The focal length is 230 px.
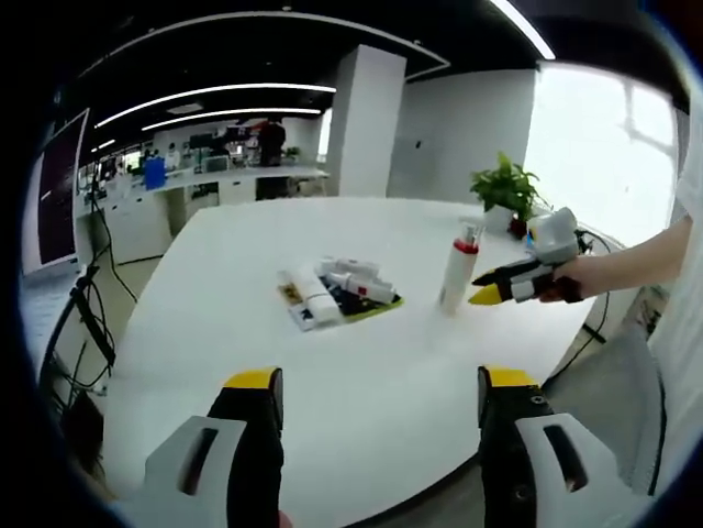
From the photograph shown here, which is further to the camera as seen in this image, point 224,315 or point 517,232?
point 517,232

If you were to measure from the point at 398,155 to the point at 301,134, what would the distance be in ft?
10.201

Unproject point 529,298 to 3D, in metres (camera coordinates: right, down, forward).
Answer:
(0.223, 0.040, 0.277)

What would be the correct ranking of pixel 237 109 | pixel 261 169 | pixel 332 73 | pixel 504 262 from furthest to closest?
pixel 237 109, pixel 332 73, pixel 261 169, pixel 504 262

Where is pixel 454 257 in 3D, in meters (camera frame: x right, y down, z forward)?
(0.129, -0.020, 0.359)

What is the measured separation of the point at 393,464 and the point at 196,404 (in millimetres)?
226

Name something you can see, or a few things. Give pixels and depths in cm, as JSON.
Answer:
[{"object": "pump bottle", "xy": [458, 267], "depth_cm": 35.7}, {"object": "potted plant", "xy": [505, 189], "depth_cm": 87.6}, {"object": "tray", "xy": [379, 311], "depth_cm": 38.3}, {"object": "desk", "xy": [220, 319], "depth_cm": 30.4}]

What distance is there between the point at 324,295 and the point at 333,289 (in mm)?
58

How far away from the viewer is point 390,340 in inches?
12.91

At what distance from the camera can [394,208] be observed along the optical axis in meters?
1.102

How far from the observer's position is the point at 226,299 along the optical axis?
34.8 cm

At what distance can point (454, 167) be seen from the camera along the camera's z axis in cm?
264.3

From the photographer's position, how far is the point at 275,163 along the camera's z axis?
3104 millimetres

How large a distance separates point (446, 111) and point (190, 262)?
326.7 centimetres

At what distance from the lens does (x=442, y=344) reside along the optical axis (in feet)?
1.079

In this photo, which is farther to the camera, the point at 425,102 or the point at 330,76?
the point at 330,76

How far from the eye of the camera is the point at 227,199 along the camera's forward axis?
1.877 m

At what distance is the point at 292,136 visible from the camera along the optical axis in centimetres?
487.0
